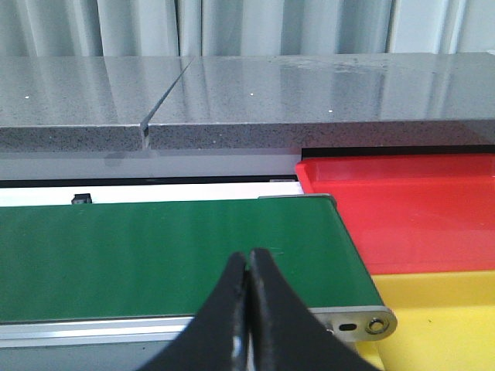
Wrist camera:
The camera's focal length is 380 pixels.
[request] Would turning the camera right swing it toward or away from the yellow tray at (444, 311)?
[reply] Toward.
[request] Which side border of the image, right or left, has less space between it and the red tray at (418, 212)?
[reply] Right.
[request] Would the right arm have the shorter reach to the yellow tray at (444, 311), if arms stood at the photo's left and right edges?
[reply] Yes.
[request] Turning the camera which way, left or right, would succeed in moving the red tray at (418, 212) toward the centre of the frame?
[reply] Right.
